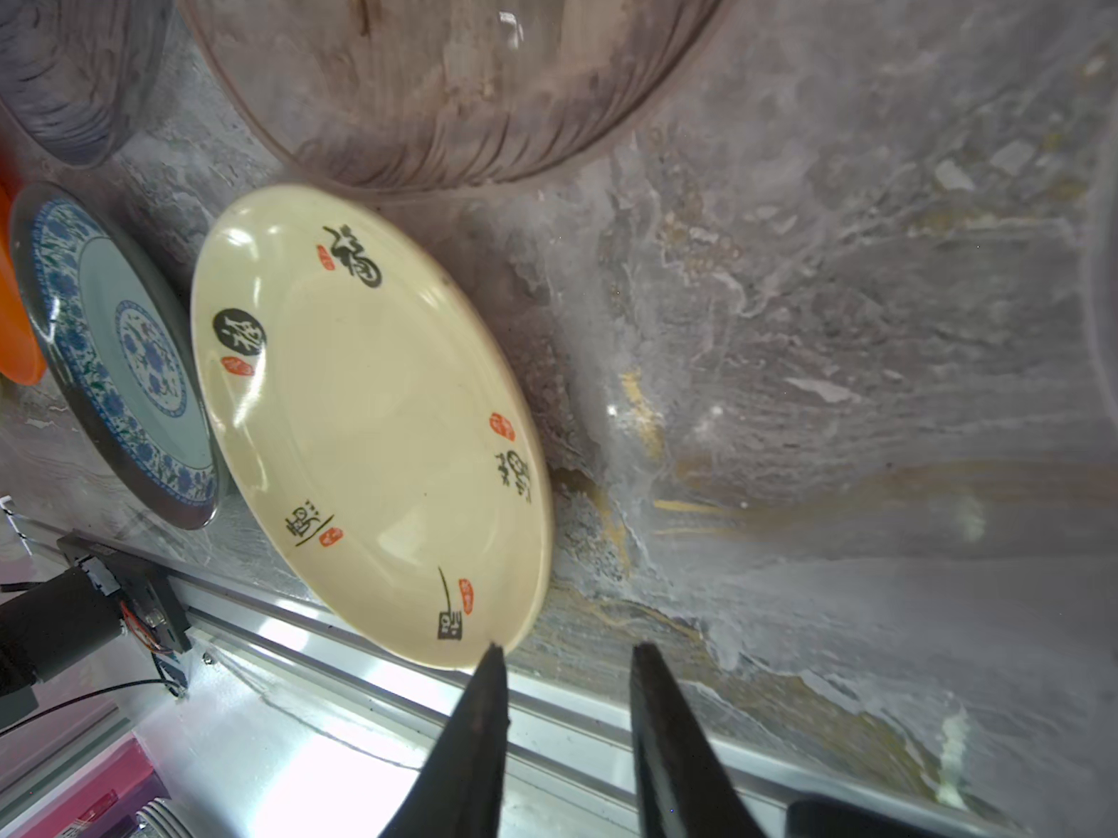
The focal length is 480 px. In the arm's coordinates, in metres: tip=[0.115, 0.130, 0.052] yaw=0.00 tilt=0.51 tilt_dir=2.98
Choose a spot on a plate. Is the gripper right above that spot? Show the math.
Plate: pixel (105, 311)
Spot straight below the gripper: (641, 540)
Offset right in the picture ≈ -0.275 m
Offset up in the picture ≈ 0.030 m
Picture right, in the arm's axes = (cos(yaw), sin(yaw)) = (cos(0.00), sin(0.00)) = (1.000, 0.000)
Picture up, in the arm's axes = (-sin(yaw), cos(yaw)) = (0.000, 1.000)
Move = offset right * picture right + offset up * picture up = -0.275 * (1.000, 0.000) + 0.030 * (0.000, 1.000) = (-0.275, 0.030) m
New position = tip + move = (0.115, 0.130) + (-0.275, 0.030) = (-0.160, 0.160) m
Distance to move = sqrt((-0.275)^2 + 0.030^2) = 0.277 m
Lined up (within 0.02 m)? 0.277 >= 0.02, so no
